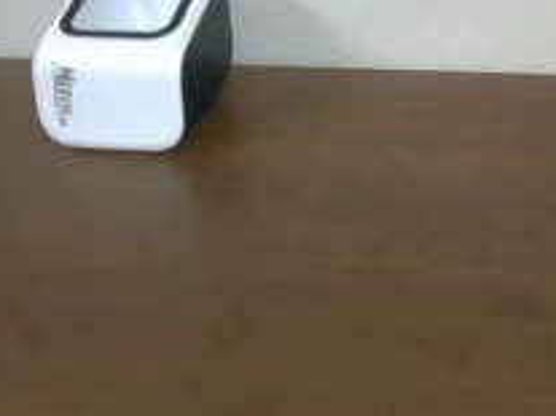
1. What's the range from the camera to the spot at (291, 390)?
36.4 cm
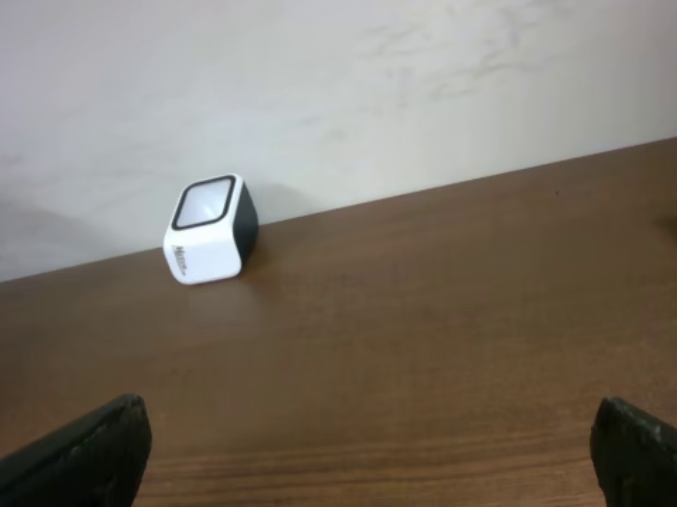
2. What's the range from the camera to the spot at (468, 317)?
37.3 cm
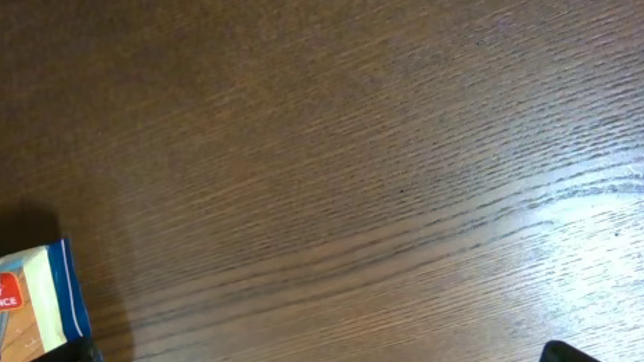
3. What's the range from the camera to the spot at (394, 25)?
17.6 cm
